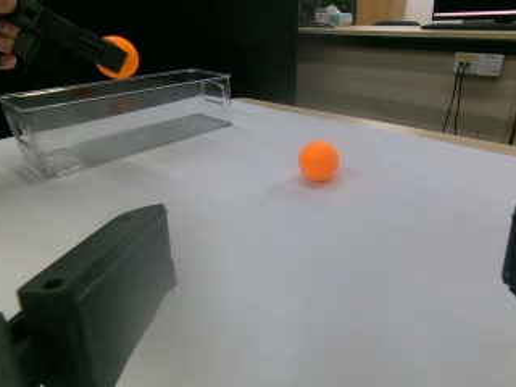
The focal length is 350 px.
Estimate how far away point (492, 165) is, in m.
0.376
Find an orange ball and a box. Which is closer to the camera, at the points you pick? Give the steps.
Orange ball: at (318, 160), depth ≈ 33.1 cm
Box: at (87, 124), depth ≈ 37.2 cm
Depths: 33.1 < 37.2
Closer to the camera: orange ball
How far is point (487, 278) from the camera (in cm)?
22.1
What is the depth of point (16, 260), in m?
0.245
